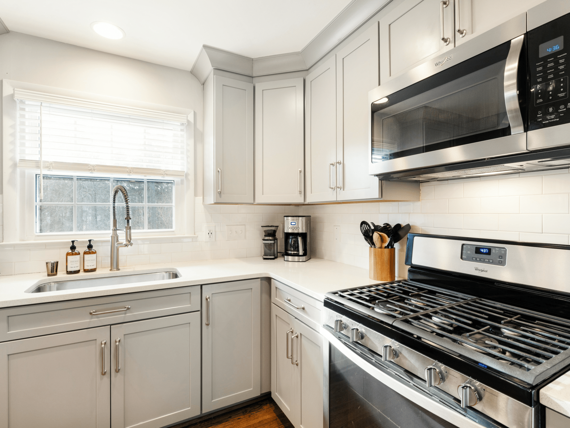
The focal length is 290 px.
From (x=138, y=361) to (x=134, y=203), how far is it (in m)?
1.16

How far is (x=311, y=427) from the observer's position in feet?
4.90

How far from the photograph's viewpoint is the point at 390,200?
1.55 metres

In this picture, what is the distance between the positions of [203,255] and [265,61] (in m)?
1.60

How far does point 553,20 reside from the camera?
32.1 inches

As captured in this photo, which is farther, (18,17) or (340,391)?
(18,17)

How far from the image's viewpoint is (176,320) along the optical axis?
1724 millimetres

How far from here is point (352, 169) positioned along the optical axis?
1702 mm

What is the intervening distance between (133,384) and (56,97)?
6.21ft

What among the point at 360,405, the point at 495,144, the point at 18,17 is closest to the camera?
the point at 495,144

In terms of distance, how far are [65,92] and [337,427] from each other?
2576mm

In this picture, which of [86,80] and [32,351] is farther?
[86,80]

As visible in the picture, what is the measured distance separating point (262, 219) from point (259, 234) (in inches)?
5.3

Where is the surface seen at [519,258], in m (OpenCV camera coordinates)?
(0.92, 0.17, 1.15)

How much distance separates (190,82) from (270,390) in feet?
7.95

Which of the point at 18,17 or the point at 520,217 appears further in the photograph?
the point at 18,17

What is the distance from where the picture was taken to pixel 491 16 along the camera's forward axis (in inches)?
40.0

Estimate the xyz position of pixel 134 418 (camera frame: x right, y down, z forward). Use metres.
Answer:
(-0.84, 1.14, 1.64)

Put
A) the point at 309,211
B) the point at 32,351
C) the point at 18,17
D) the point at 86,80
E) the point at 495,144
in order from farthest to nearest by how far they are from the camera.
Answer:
the point at 309,211
the point at 86,80
the point at 18,17
the point at 32,351
the point at 495,144

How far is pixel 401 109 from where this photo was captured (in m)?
1.29

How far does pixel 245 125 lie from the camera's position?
228 cm

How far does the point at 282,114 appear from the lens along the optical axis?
225cm

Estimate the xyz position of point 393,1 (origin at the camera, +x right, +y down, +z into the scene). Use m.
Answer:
(0.53, -1.04, 1.43)
